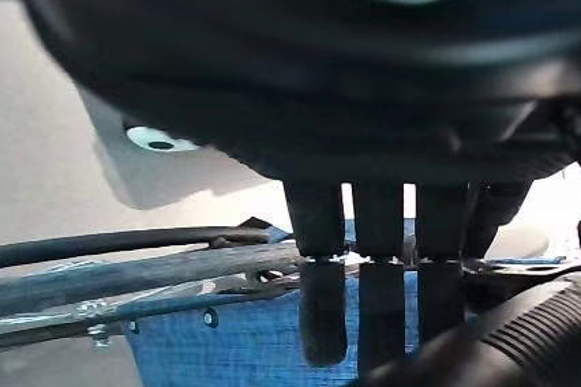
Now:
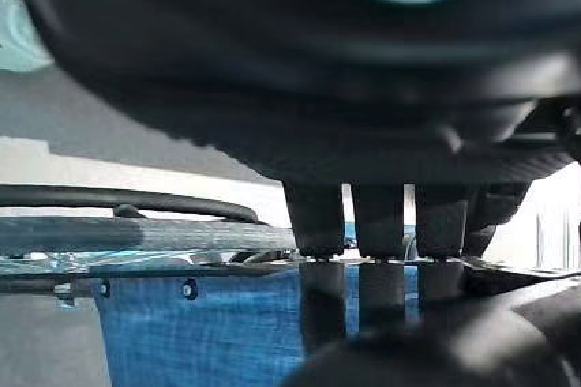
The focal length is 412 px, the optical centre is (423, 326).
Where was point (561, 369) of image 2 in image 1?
on the gripper
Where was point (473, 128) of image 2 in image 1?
on the gripper
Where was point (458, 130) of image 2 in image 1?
on the gripper
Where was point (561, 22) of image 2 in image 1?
on the gripper
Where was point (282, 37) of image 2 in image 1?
on the gripper
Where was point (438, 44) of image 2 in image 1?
on the gripper
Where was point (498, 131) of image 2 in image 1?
on the gripper
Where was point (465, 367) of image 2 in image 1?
on the gripper
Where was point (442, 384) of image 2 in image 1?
on the gripper
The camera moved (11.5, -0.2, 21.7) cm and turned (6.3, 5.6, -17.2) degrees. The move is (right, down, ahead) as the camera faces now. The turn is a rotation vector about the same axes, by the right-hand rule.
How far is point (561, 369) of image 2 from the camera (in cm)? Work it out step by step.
In image 1: it moves with the camera, so can't triangulate
Estimated depth ≈ 6.0 cm
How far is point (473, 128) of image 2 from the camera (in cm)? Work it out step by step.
In image 1: it moves with the camera, so can't triangulate
Estimated depth ≈ 6.0 cm
